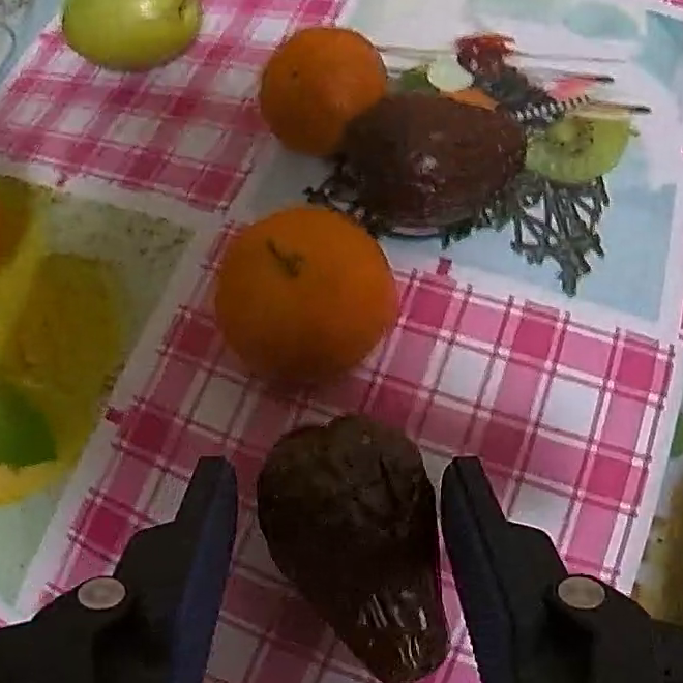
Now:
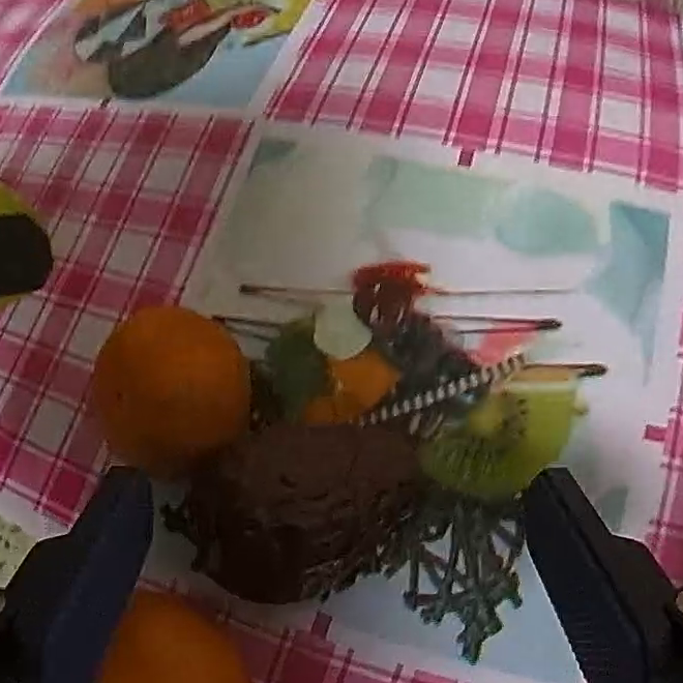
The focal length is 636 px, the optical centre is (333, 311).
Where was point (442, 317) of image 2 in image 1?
[526, 69]
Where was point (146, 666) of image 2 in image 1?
[324, 230]
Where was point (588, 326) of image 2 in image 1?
[634, 83]
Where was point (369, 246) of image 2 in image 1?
[468, 25]
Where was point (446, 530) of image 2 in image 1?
[540, 200]
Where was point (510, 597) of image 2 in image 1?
[595, 249]
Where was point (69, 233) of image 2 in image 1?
[212, 20]
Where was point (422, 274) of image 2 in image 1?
[509, 43]
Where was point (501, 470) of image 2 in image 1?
[579, 163]
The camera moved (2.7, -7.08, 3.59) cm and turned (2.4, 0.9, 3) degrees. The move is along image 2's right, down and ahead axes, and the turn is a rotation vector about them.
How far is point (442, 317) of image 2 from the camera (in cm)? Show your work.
In image 1: (526, 69)
Lens distortion: too large to triangulate
Depth by eye ≈ 14.6 cm
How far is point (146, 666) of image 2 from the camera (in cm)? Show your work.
In image 1: (324, 230)
Lens distortion: too large to triangulate
Depth by eye ≈ 9.2 cm
